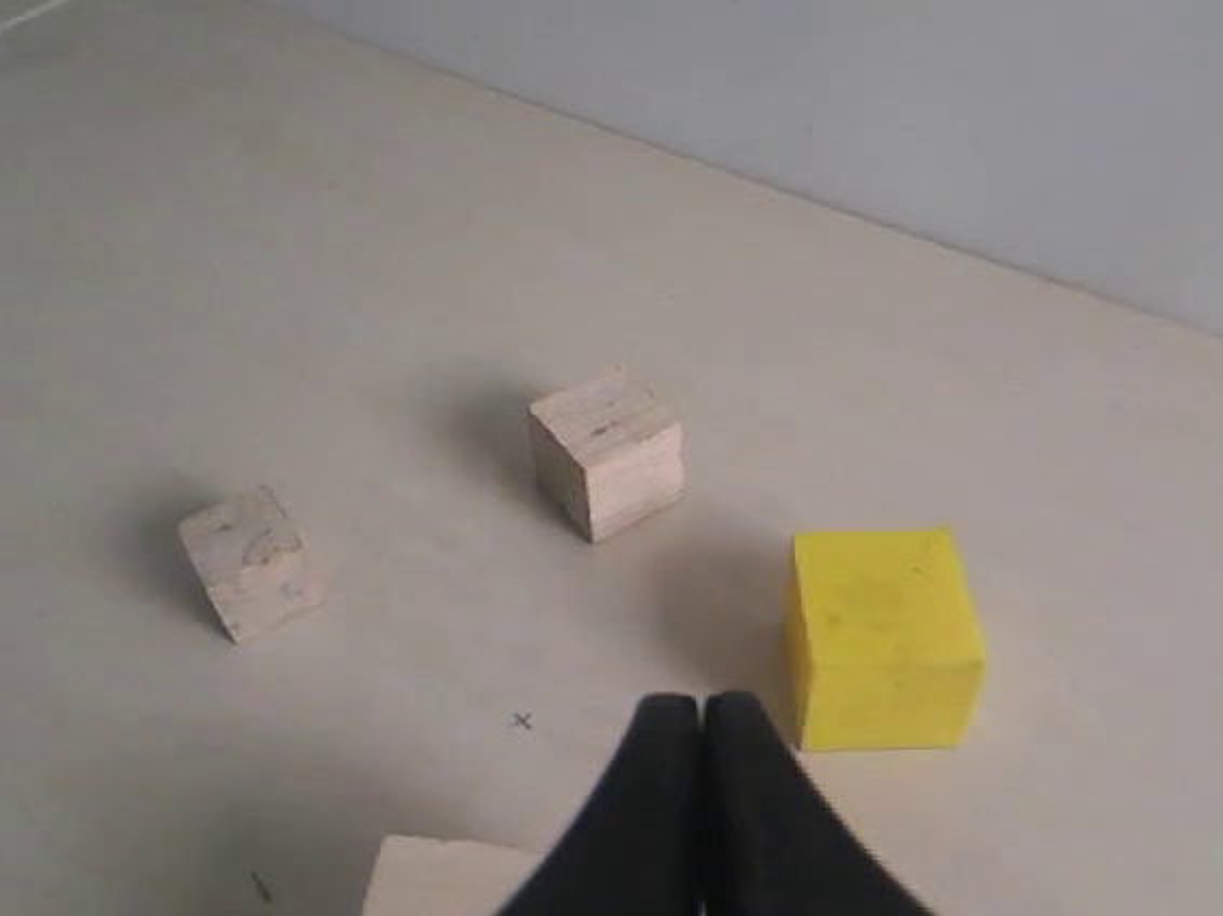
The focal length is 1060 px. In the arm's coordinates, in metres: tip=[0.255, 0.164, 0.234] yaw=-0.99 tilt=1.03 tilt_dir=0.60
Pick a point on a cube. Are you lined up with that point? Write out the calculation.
Cube: at (886, 647)
Where the gripper would land if it went straight down: below the picture
Offset right in the picture ≈ 0.066 m
Offset up in the picture ≈ 0.137 m
Picture right, in the arm's axes = (cos(yaw), sin(yaw)) = (cos(-0.99), sin(-0.99)) = (0.549, -0.836)
Picture up, in the arm's axes = (-sin(yaw), cos(yaw)) = (0.836, 0.549)
Move = offset right × picture right + offset up × picture up = 0.066 × (0.549, -0.836) + 0.137 × (0.836, 0.549) = (0.151, 0.020) m
Target = tip + move = (0.255, 0.164) + (0.151, 0.020) = (0.406, 0.184) m
Distance to move = √(0.151² + 0.020²) = 0.152 m
Lined up (within 0.02 m)? 0.152 ≥ 0.02, so no
